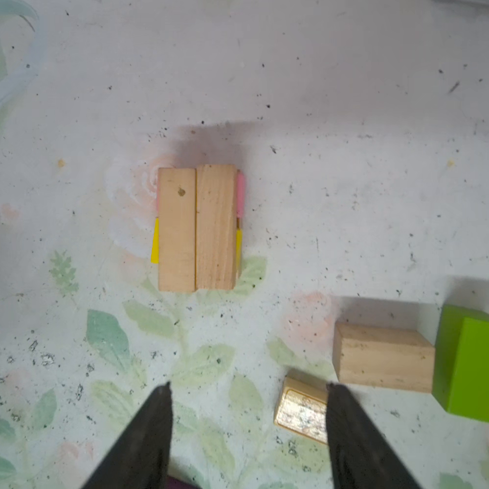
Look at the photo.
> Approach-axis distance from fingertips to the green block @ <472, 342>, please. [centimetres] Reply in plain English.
In the gripper's forward direction, the gap from the tips to the green block @ <472, 342> measures 9.2 cm.
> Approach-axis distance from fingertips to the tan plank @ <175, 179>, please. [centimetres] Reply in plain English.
In the gripper's forward direction, the gap from the tips to the tan plank @ <175, 179> measures 13.7 cm.
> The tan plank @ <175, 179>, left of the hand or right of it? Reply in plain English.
To bring the tool in line with the tan plank @ <175, 179>, nudge it left.
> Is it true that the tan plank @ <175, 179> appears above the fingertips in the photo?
Yes.
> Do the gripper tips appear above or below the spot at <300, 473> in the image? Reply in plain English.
In the image, the gripper tips are above the spot at <300, 473>.
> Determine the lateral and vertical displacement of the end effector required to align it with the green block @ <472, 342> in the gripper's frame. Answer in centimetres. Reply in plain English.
The alignment correction needed for the green block @ <472, 342> in the tool frame is 14.5 cm right and 7.5 cm down.
